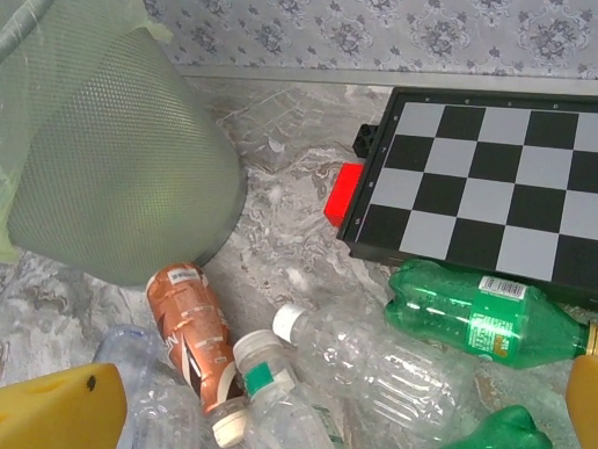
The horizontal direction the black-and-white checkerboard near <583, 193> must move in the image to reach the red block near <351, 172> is left.
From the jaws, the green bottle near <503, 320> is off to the right as seen in the photo.
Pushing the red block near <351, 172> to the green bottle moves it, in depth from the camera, closer
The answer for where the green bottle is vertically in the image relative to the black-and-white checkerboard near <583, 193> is down.
